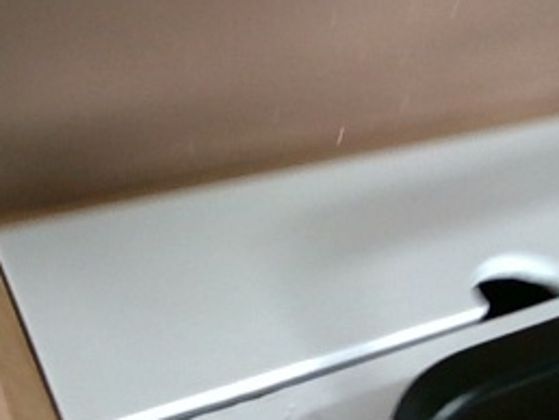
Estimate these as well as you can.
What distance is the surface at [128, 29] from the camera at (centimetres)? 28.9 cm.
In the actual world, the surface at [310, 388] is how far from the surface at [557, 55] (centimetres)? 24.1 cm.
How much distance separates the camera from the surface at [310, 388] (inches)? 9.7 in.
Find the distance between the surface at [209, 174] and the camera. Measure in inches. 13.5 in.
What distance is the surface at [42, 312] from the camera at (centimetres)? 26.5 cm.
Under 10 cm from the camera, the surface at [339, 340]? Nope.
